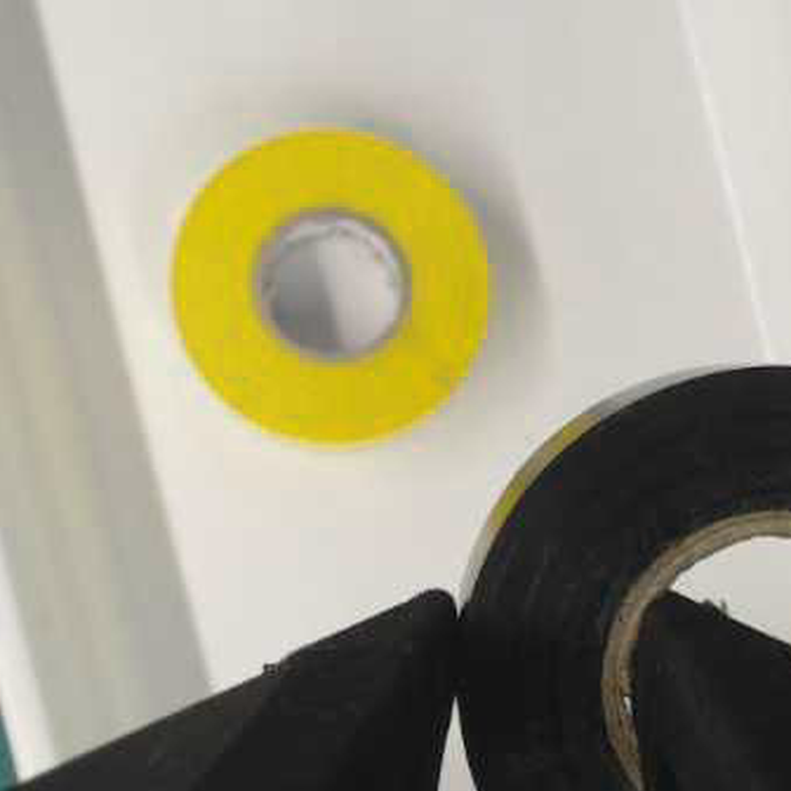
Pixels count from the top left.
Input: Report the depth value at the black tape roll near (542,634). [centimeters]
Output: 15
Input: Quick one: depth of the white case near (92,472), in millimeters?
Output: 363
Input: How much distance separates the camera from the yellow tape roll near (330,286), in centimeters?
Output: 37
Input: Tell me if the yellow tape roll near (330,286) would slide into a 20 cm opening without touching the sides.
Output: yes
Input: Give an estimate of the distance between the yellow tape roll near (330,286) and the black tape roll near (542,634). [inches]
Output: 9
